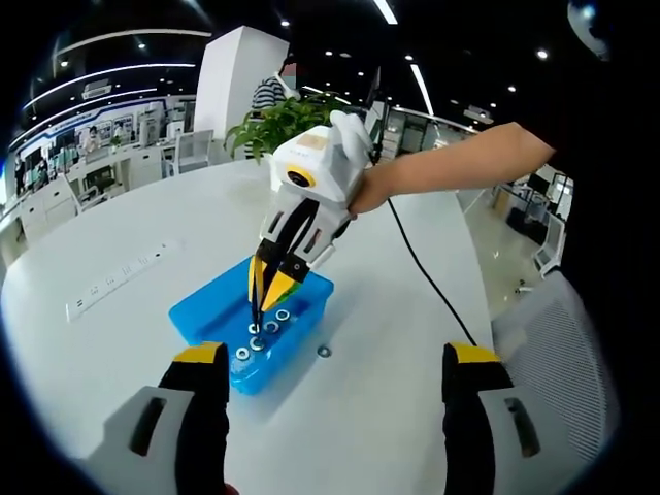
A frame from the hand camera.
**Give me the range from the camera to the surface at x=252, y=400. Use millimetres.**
About 166 mm.

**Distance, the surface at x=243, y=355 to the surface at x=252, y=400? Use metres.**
About 0.056 m.

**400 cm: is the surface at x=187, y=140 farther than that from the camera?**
No.

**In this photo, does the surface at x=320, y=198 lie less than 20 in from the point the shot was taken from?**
Yes.

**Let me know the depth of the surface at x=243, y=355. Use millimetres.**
About 207 mm.

